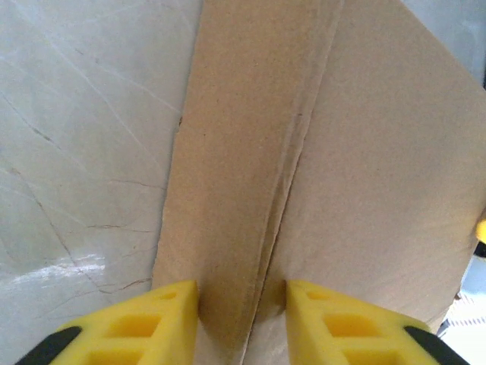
the cardboard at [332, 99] target offset from fingertips (meters; positive means left and up and forward):
[-0.02, +0.06, +0.01]
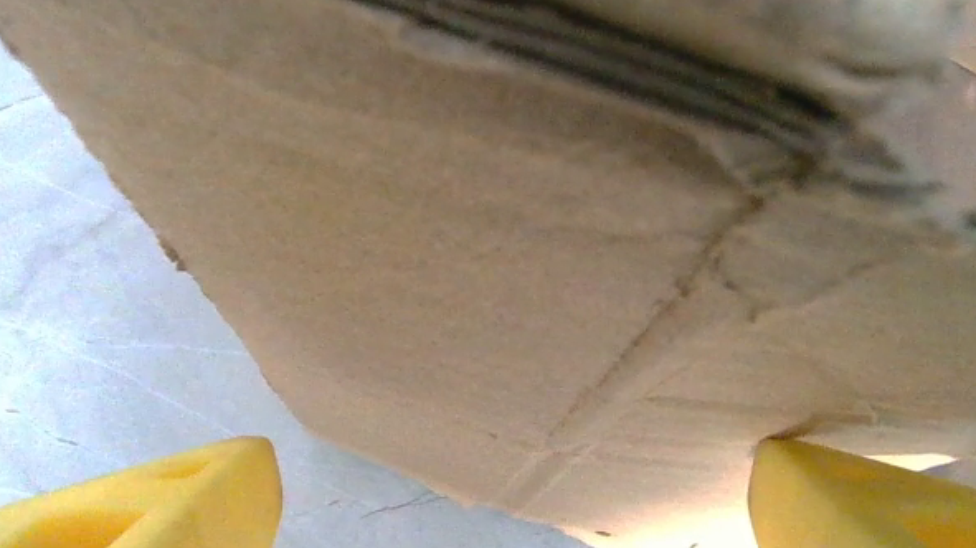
the cardboard at [550, 273] target offset from fingertips (meters; positive means left and up and forward):
[+0.00, +0.04, -0.01]
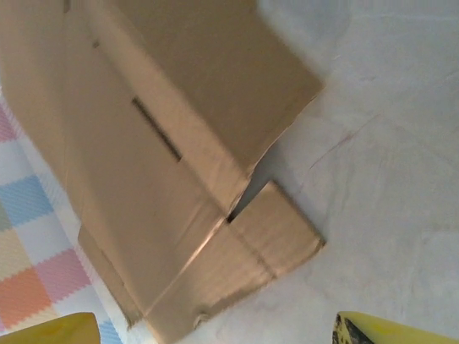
the brown cardboard at [152, 117] target offset from fingertips (meters; count left and up and forward as positive):
[+0.04, +0.02, +0.17]
